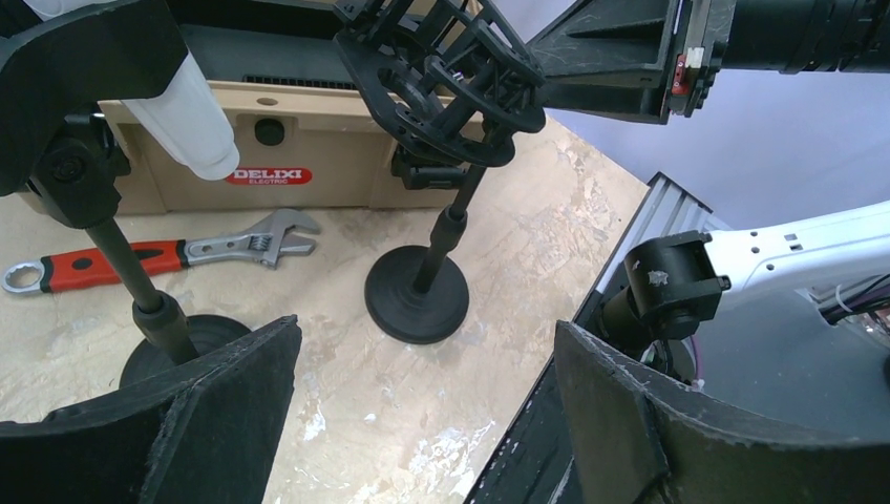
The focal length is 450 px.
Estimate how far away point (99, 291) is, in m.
0.392
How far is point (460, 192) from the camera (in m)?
0.337
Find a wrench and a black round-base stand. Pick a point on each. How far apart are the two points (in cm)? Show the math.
Wrench: pixel (76, 270), depth ~ 38.2 cm
Black round-base stand: pixel (418, 315), depth ~ 44.9 cm
Offset in the image plane ~ 29.3 cm
Depth offset = 44.9 - 38.2 = 6.7 cm
Total distance = sqrt(offset in the image plane**2 + depth offset**2) = sqrt(29.3**2 + 6.7**2) = 30.1 cm
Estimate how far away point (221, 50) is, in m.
0.479
